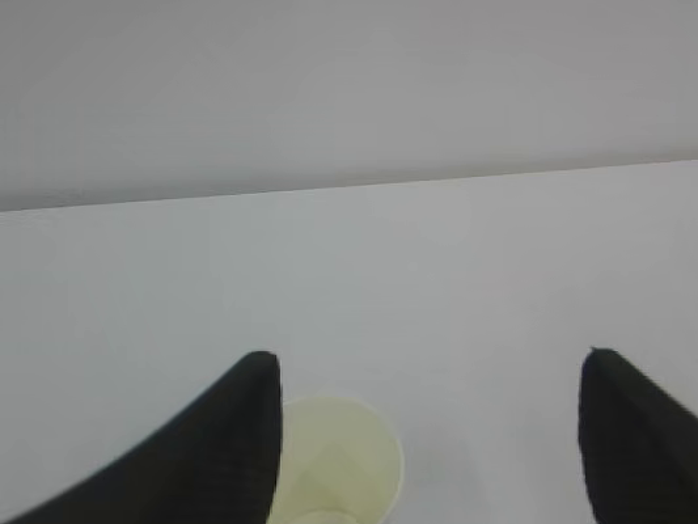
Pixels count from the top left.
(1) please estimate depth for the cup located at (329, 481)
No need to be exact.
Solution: 31 centimetres
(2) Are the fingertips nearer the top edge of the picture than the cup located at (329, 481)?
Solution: yes
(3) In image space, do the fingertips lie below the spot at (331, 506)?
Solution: no
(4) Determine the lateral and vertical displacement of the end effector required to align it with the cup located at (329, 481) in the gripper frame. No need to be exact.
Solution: left 5 centimetres; down 15 centimetres
